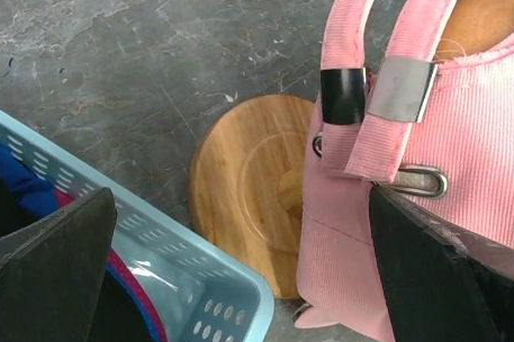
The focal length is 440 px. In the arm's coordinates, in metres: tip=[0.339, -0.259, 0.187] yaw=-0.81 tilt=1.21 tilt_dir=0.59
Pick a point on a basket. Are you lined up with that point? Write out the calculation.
Basket: pixel (213, 304)
Going straight down, the gripper lands at: (173, 224)
Gap right in the picture ≈ 0.041 m
Gap up in the picture ≈ -0.044 m
Picture right, in the arm's axes = (cos(yaw), sin(yaw)) = (cos(-0.81), sin(-0.81)) = (0.689, -0.724)
Picture up, in the arm's axes = (-sin(yaw), cos(yaw)) = (0.724, 0.689)
Move = gap right × picture right + gap up × picture up = 0.041 × (0.689, -0.724) + (-0.044) × (0.724, 0.689) = (-0.004, -0.060) m
Target = tip + move = (0.339, -0.259) + (-0.004, -0.060) = (0.335, -0.319) m
Distance to move = √((-0.004)² + (-0.060)²) = 0.060 m
Lined up (within 0.02 m)? 0.060 ≥ 0.02, so no
